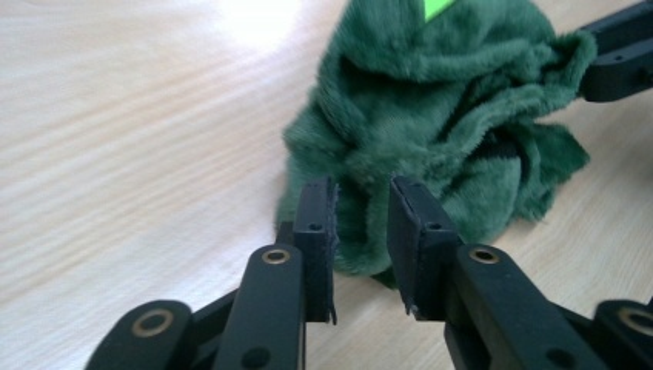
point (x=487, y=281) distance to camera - 6.1 cm.
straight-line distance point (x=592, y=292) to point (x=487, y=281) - 16.2 cm.
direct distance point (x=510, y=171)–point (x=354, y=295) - 9.0 cm.
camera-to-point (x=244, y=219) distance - 16.2 cm.
